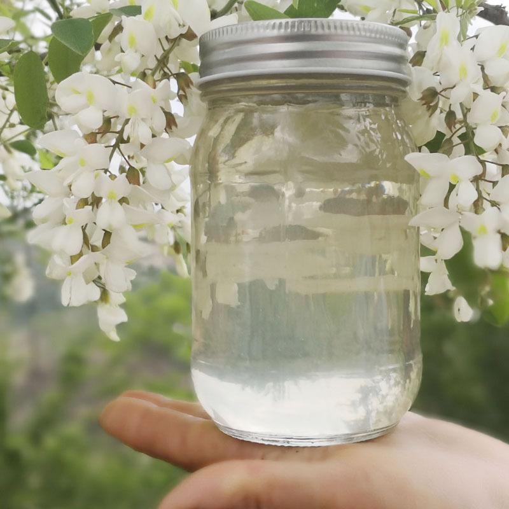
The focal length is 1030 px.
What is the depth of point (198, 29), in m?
0.338
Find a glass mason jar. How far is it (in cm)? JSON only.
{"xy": [305, 233], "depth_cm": 35.5}
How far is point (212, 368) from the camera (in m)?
0.378
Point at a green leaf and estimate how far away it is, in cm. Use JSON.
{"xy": [30, 90], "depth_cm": 35.3}
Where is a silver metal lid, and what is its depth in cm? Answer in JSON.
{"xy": [305, 49], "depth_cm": 33.8}
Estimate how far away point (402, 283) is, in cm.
37.6
